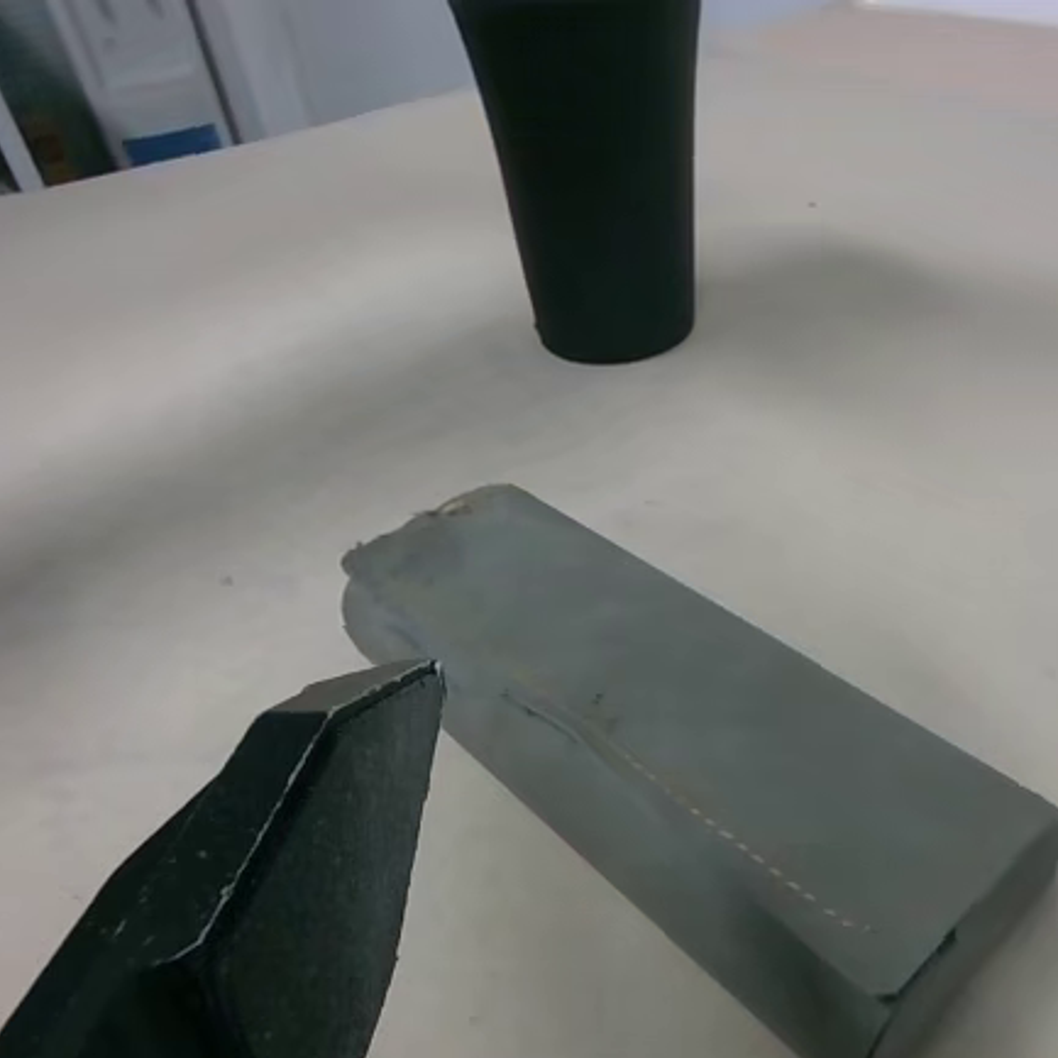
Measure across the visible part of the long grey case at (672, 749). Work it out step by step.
True size ≈ 5.3 cm
Edges: (587, 858), (764, 633)
Size in pixels = √((764 − 587)² + (858 − 633)²) = 286 px
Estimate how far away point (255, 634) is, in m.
0.241
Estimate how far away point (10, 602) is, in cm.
26.1
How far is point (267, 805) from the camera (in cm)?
6.8
